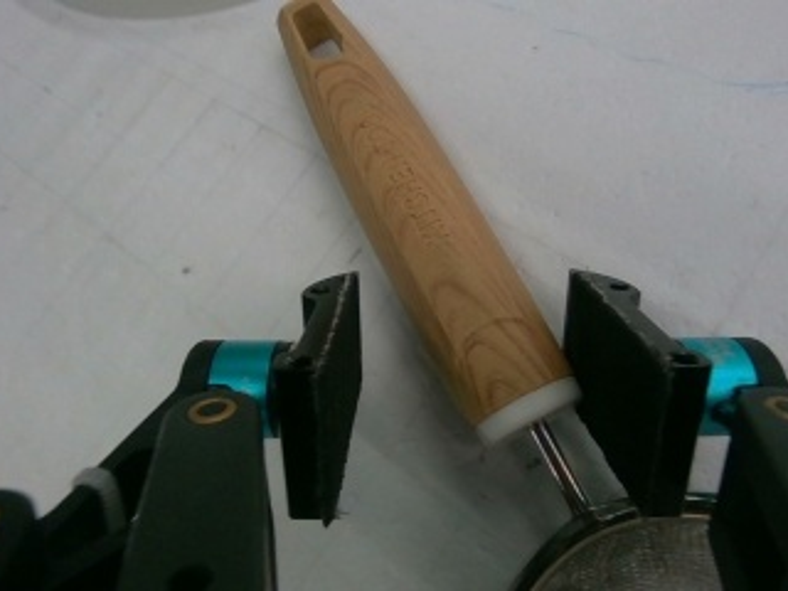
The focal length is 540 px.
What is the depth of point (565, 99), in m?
0.124
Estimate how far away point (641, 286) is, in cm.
10.7
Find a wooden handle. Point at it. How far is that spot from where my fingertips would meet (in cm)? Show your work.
Where the fingertips would meet: at (450, 326), depth ≈ 11.2 cm
Wooden handle: at (469, 301), depth ≈ 9.4 cm
Forward = object depth - fingertip depth = 9.4 - 11.2 = -1.8 cm
Right of the fingertips ≈ 0.2 cm
Down from the fingertips ≈ -0.5 cm
Distance = sqrt(forward^2 + right^2 + down^2) = sqrt((-1.8)^2 + 0.2^2 + (-0.5)^2) = 1.9 cm
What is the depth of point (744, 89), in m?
0.115
